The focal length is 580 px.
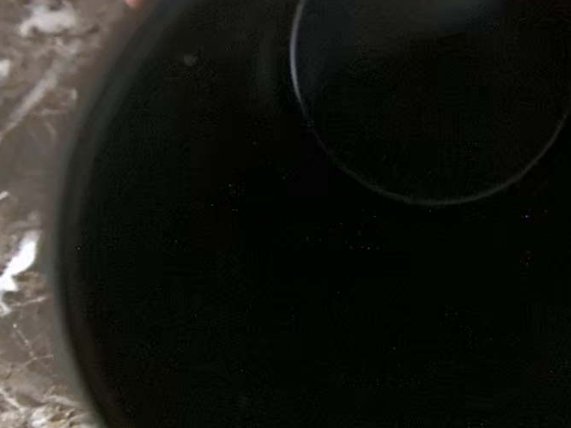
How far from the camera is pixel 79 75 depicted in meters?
0.160

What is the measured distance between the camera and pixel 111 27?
15.3 centimetres

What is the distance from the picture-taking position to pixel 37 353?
204 millimetres

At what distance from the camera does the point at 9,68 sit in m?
0.163

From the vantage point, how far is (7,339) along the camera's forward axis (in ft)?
0.665
